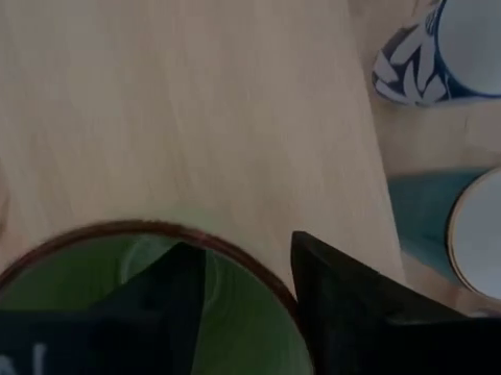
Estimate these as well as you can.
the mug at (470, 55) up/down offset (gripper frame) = 2.5 inches up
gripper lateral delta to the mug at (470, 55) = 6.1 inches right
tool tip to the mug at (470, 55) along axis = 5.7 inches
